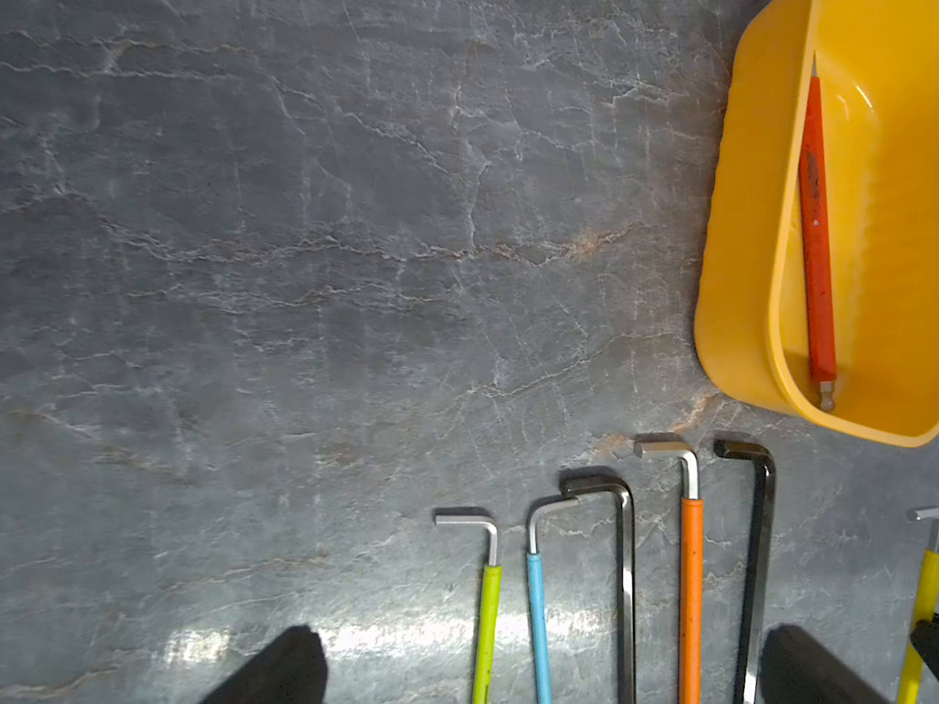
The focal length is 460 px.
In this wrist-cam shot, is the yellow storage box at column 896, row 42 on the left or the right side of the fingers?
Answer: right
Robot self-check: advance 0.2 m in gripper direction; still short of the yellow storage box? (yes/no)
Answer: yes
